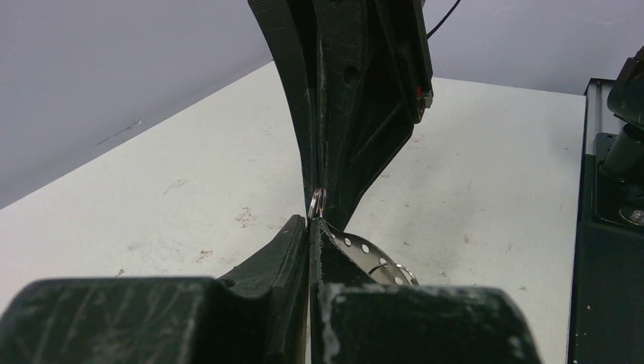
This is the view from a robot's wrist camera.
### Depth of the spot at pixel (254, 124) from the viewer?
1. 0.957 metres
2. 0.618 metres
2.

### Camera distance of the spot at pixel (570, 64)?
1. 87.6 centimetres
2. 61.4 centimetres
2.

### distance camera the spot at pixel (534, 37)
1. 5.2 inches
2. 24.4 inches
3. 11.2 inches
2.

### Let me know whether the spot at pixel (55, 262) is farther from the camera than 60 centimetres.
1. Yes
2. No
2.

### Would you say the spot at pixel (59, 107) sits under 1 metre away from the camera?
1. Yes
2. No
1.

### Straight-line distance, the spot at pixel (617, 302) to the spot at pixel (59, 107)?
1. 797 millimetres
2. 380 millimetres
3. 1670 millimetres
1.

